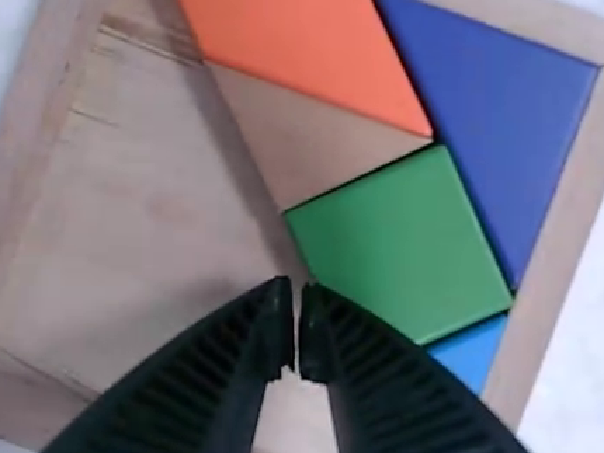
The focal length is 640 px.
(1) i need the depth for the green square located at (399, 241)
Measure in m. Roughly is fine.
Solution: Along the camera's viewing axis, the green square located at (399, 241) is 0.13 m out.
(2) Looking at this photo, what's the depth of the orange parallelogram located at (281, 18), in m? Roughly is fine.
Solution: The camera's distance to the orange parallelogram located at (281, 18) comes out to 0.13 m.
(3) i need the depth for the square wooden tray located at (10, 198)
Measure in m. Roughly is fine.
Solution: As far as I can tell, the square wooden tray located at (10, 198) is 0.13 m from the camera.
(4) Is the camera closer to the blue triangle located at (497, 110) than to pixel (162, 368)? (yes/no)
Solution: no
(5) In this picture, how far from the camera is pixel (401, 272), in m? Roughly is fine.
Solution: Pixel (401, 272) is at a depth of 0.13 m.
